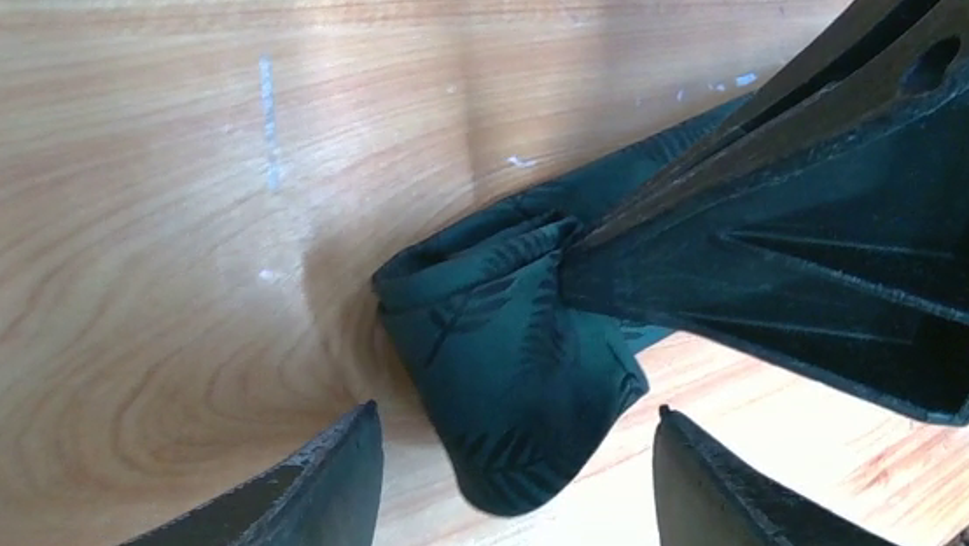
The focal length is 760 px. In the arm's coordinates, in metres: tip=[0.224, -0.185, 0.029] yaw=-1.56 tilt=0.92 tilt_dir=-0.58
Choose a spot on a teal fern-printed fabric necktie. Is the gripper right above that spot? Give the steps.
Teal fern-printed fabric necktie: at (523, 368)
Going straight down, the gripper lands at: (517, 424)
Offset right in the image ≈ 0.000 m
Offset up in the image ≈ 0.012 m
Image right, in the arm's axes = (cos(yaw), sin(yaw)) = (cos(-1.56), sin(-1.56)) = (0.011, -1.000)
Image up, in the arm's axes = (-sin(yaw), cos(yaw)) = (1.000, 0.011)
Move = offset right × image right + offset up × image up = 0.000 × (0.011, -1.000) + 0.012 × (1.000, 0.011) = (0.012, 0.000) m
Goal = tip + move = (0.224, -0.185) + (0.012, 0.000) = (0.236, -0.185) m
Distance to move = √(0.012² + 0.000²) = 0.012 m
Lined up (within 0.02 m)? 0.012 < 0.02, so yes
